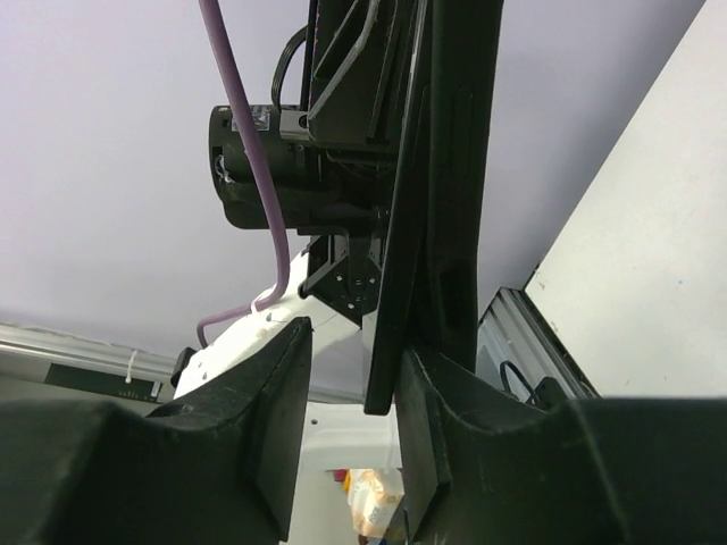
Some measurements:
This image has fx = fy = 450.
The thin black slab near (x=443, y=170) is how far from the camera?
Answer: 98 mm.
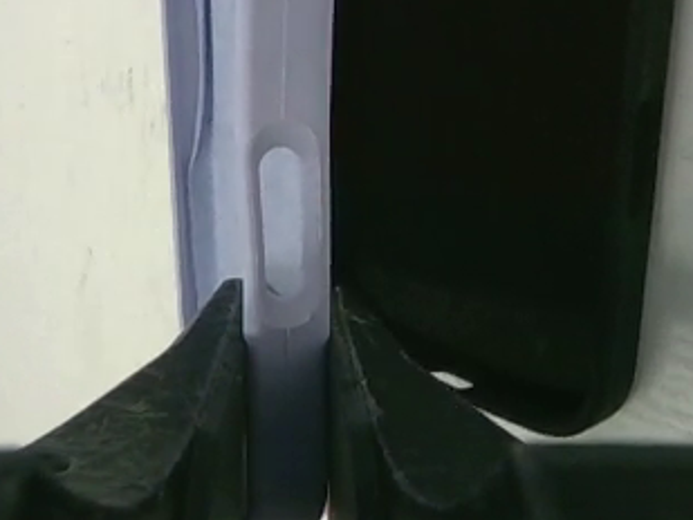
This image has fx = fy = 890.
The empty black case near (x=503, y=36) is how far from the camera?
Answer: 162 mm.
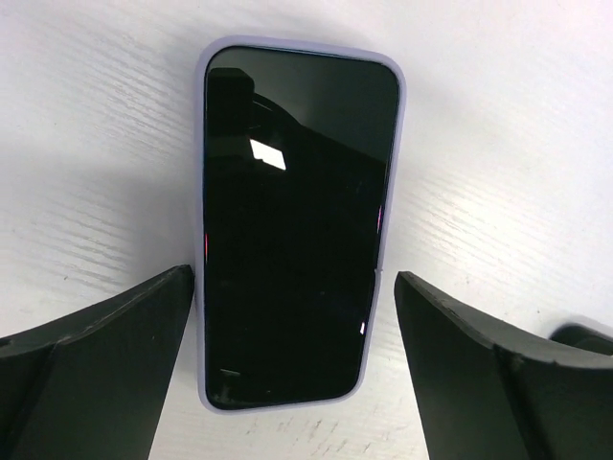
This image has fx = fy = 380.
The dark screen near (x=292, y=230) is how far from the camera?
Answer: 147 mm.
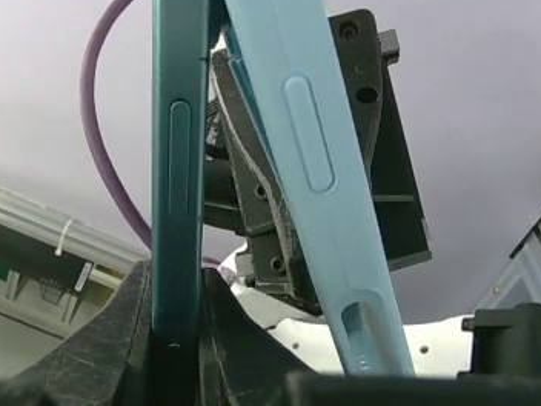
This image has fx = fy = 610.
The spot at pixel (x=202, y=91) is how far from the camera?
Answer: 90 mm.
